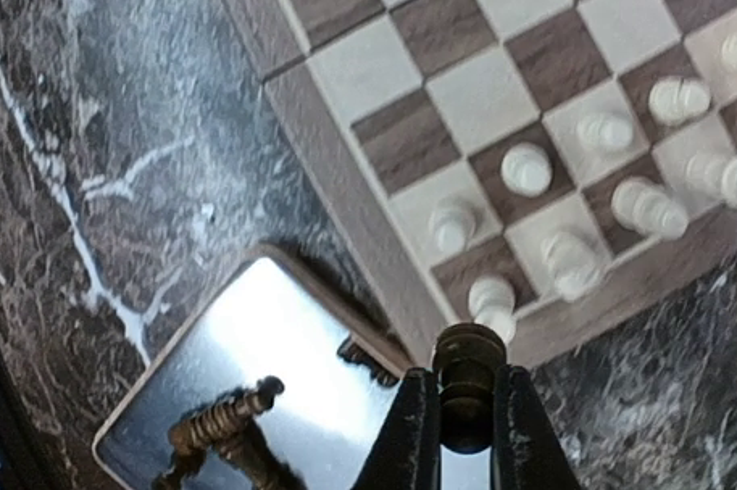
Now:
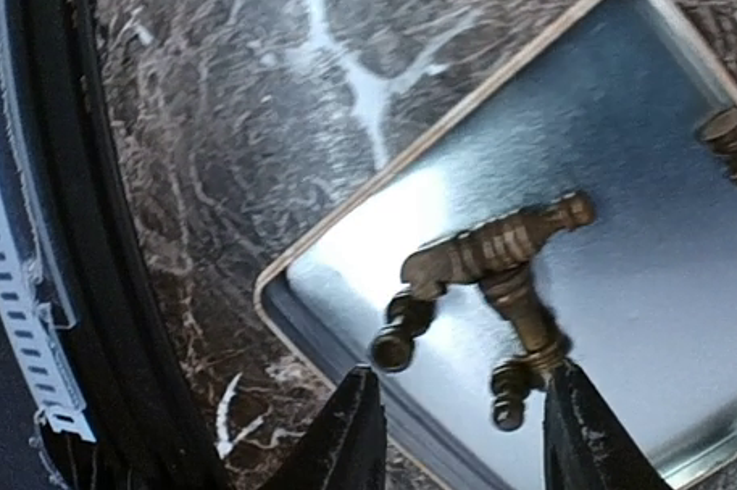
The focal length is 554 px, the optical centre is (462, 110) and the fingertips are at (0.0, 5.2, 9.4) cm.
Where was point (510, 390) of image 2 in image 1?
out of view
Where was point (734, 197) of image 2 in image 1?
[380, 387]
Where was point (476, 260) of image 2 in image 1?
[204, 433]
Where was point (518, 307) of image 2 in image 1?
[240, 460]
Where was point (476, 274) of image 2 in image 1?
[207, 441]
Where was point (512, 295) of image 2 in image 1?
[233, 453]
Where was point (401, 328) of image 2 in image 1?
[172, 475]
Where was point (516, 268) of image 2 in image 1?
[230, 437]
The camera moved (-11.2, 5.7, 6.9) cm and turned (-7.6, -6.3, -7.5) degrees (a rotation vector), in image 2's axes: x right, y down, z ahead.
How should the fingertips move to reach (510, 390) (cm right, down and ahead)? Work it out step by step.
In image 1: out of view, so can't triangulate
Depth ≈ 16.7 cm
Right of the camera ≈ 1.6 cm
Down from the camera ≈ 9.3 cm
From the fingertips = (right, down, depth) - fingertips = (1.6, 9.3, 16.7) - (0.0, 5.2, 9.4) = (1.6, 4.1, 7.3) cm
Between the fingers? no
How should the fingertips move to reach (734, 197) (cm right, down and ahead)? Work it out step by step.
In image 1: (380, 387)
Lens distortion: too large to triangulate
Depth ≈ 16.6 cm
Right of the camera ≈ 9.0 cm
Down from the camera ≈ 2.9 cm
From the fingertips = (right, down, depth) - fingertips = (9.0, 2.9, 16.6) - (0.0, 5.2, 9.4) = (9.0, -2.3, 7.2) cm
Between the fingers? no
